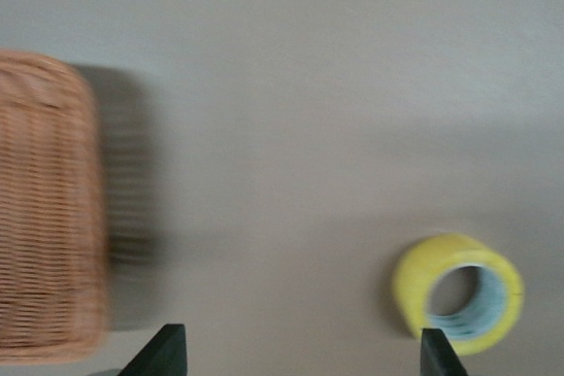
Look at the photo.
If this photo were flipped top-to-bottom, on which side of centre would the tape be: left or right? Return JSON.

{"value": "right"}

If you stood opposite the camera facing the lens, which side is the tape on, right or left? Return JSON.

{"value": "left"}

